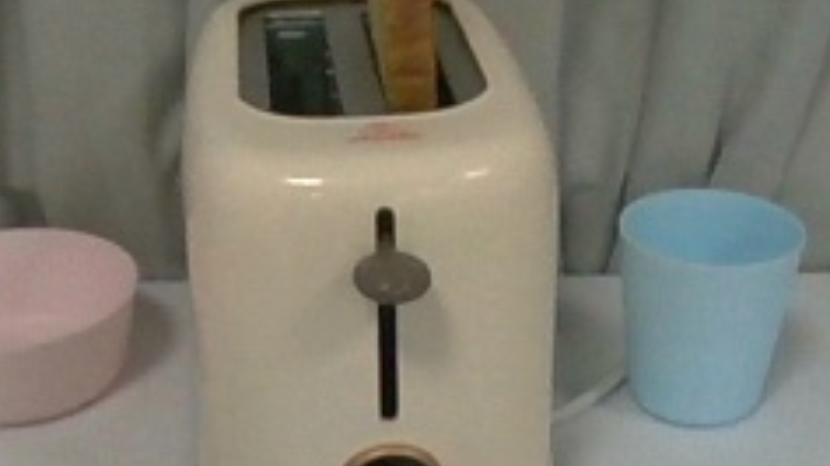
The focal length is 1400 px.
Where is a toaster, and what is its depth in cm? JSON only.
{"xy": [369, 243], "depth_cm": 45.1}
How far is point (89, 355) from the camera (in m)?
0.611
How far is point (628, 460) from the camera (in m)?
0.587
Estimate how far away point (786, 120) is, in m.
0.661
